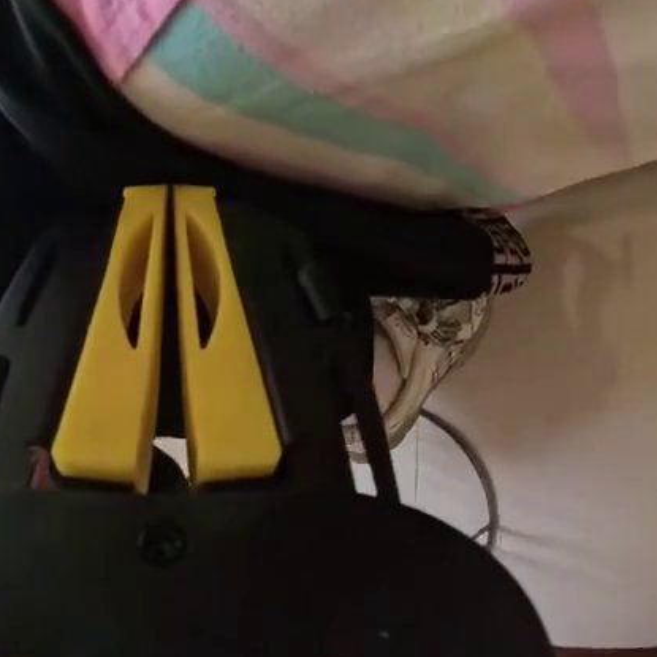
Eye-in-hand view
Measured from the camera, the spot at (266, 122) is 15cm away.
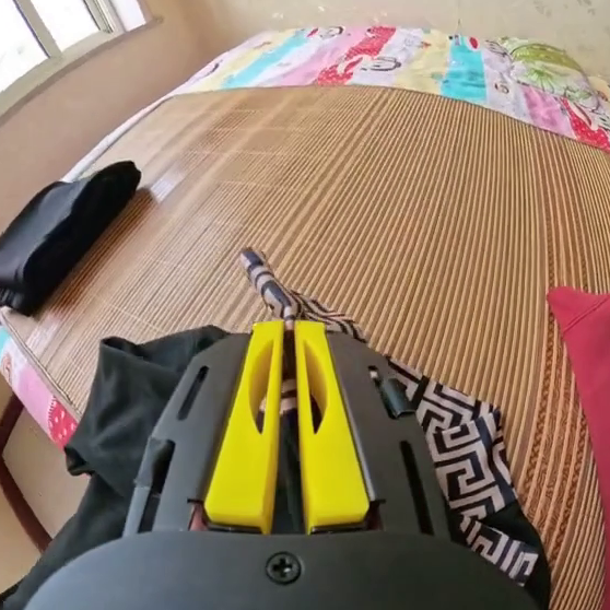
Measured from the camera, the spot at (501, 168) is 46cm away.
